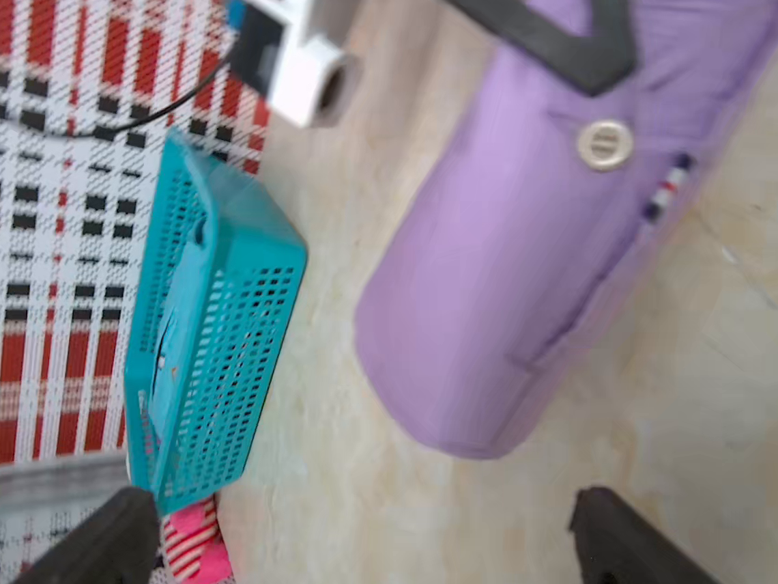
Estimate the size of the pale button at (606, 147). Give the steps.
True size ≈ 1.5 cm
Opposite edges: (590, 124), (620, 165)
Apparent size = √((620 - 590)² + (165 - 124)²) = 51 px
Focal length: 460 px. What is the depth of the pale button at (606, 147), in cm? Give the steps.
Depth = focal length × true size / apparent size = 460 × 1.5 / 51 = 13.5 cm
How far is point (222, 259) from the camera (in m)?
0.374
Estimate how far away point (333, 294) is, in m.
0.393
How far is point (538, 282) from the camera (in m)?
0.151
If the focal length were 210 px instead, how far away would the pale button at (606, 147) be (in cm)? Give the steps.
Depth = focal length × true size / apparent size = 210 × 1.5 / 51 = 6.2 cm
